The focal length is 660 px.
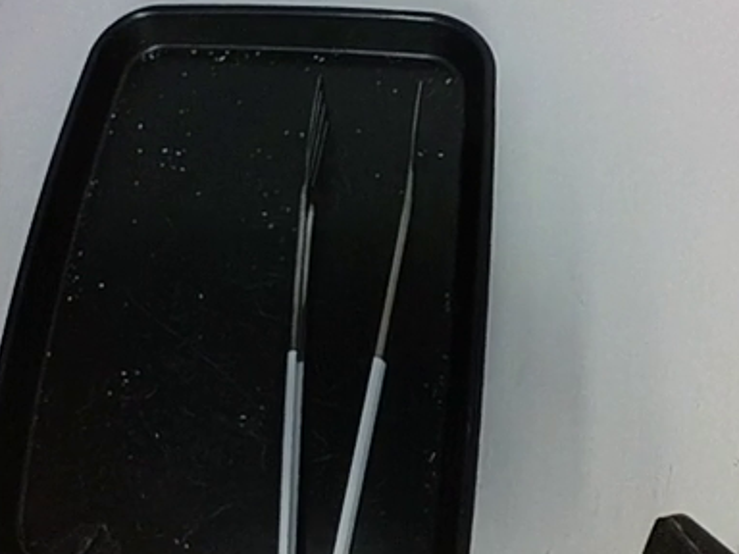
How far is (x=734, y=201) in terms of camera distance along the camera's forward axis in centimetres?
33.7

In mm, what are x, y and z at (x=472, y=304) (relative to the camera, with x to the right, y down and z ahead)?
(48, 13, 308)

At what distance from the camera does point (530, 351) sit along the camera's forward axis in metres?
0.32

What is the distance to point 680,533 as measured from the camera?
8.4cm

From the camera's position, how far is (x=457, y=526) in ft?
0.90

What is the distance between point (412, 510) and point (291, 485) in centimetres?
5.7

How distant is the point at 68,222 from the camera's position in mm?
345

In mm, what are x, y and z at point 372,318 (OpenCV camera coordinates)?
(1, 20, 326)

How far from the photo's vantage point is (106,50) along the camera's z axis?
0.36m

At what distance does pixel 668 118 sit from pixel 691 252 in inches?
3.34

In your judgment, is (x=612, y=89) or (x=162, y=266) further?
(x=612, y=89)

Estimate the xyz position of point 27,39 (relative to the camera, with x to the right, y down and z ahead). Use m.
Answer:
(-0.240, -0.161, 0.399)

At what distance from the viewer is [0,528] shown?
0.944ft

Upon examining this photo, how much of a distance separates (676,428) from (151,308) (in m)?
0.27

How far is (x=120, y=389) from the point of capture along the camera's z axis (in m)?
0.32

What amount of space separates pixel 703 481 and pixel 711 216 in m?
0.14

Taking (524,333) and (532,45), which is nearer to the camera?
(524,333)

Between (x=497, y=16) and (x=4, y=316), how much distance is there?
344 millimetres

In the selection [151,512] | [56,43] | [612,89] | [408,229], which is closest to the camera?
[151,512]

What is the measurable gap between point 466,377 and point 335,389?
64mm

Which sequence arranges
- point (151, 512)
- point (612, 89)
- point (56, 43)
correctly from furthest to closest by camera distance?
point (56, 43), point (612, 89), point (151, 512)

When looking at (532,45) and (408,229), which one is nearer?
(408,229)

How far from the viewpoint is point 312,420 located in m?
0.31
